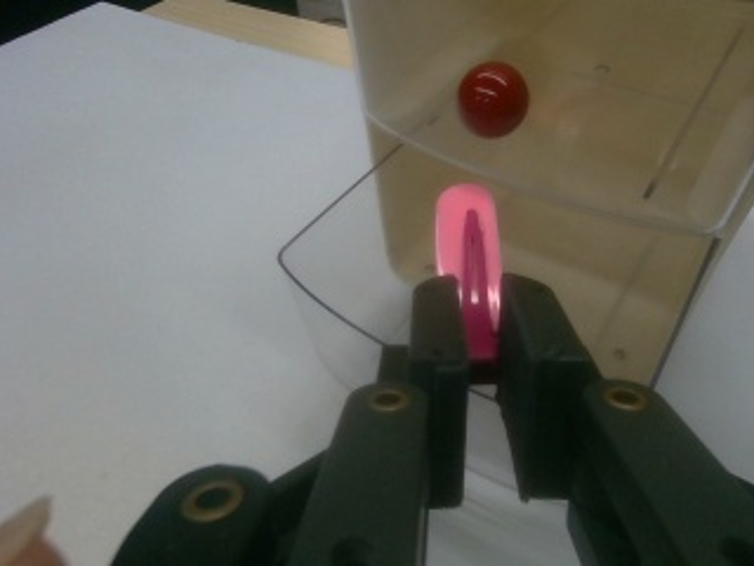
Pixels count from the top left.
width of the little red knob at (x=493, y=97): 1.6 centimeters.
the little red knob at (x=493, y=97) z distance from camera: 11.7 centimeters.
